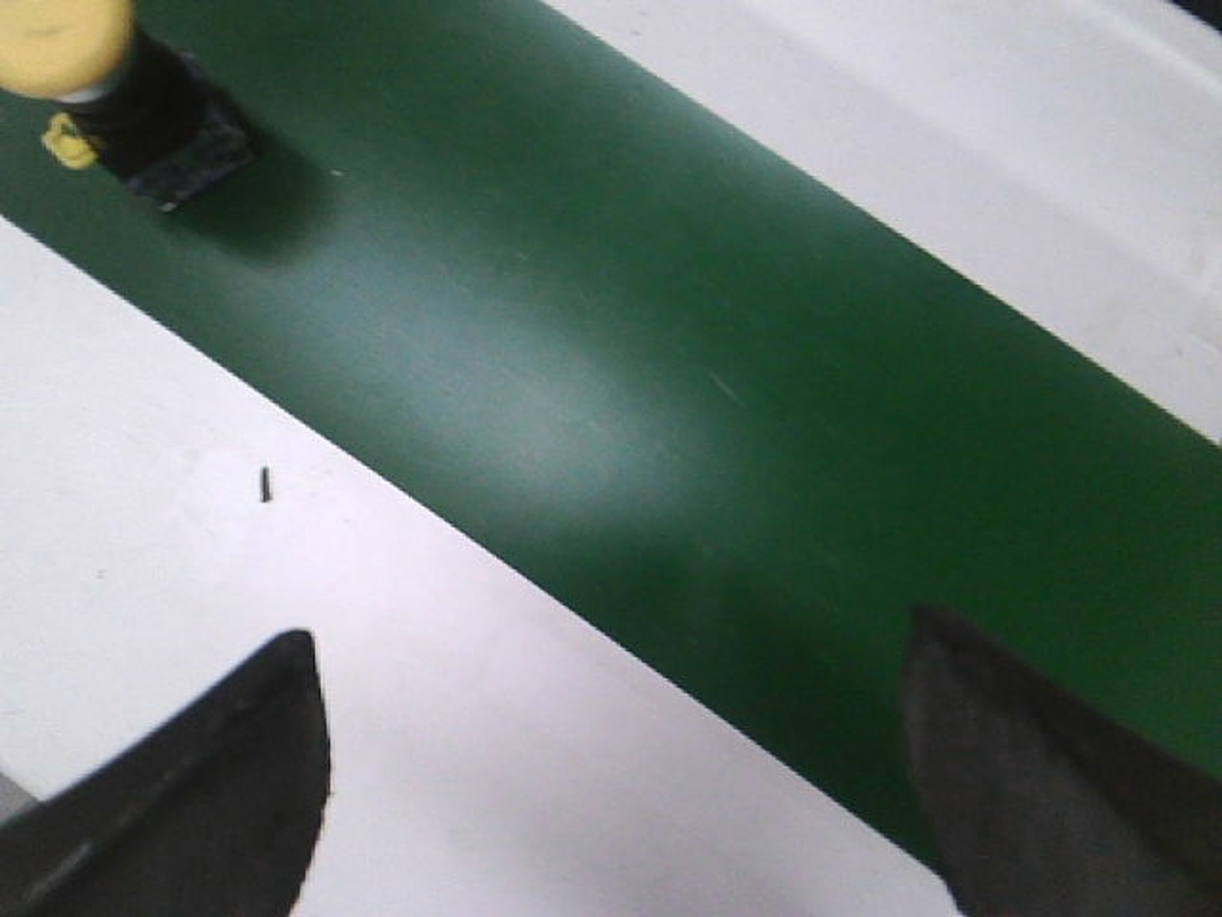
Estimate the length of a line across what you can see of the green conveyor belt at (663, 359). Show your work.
Real span ~ 14.5 cm
Edges: (521, 568), (794, 170)
Span in pixels = sqrt((794 - 521)**2 + (568 - 170)**2) = 483 px
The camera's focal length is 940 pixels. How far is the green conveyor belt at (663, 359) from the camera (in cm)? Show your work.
Depth = focal length * real span / span in pixels = 940 * 14.5 / 483 = 28.2 cm
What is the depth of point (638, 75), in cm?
29.1
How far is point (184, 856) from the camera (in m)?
0.08
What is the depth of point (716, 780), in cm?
33.7
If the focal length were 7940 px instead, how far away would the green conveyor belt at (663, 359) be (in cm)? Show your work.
Depth = focal length * real span / span in pixels = 7940 * 14.5 / 483 = 238.4 cm
